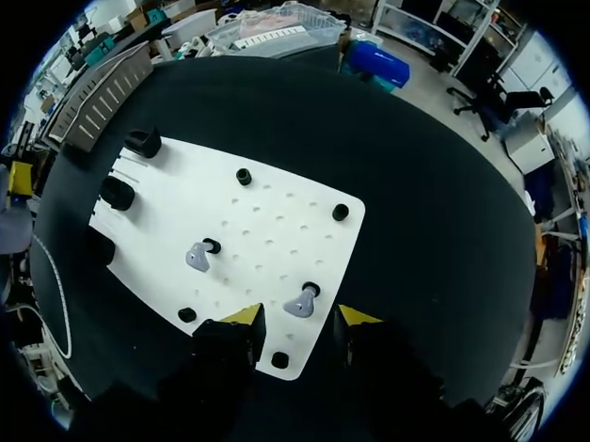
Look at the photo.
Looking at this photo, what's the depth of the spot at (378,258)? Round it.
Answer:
6 inches
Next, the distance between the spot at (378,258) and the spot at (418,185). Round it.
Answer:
3 inches
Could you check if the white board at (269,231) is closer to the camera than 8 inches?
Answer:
Yes
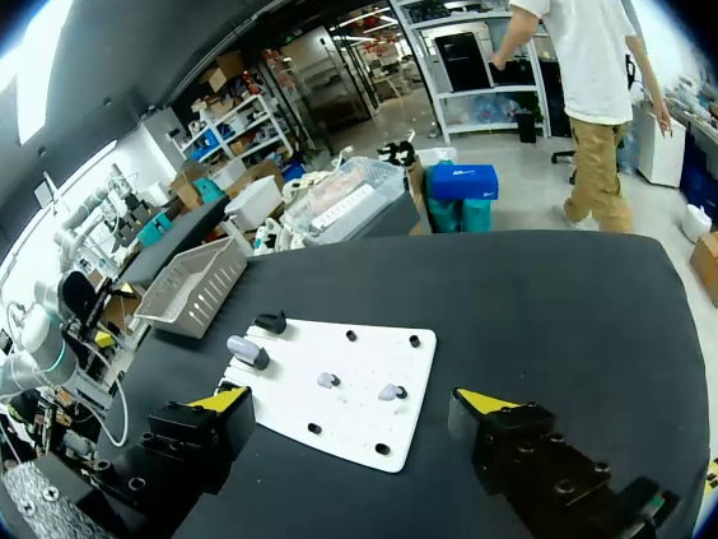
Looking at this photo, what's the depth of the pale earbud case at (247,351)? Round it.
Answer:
13 inches
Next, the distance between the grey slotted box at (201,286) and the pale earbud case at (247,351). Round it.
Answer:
10 inches
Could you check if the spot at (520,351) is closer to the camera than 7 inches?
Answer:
No
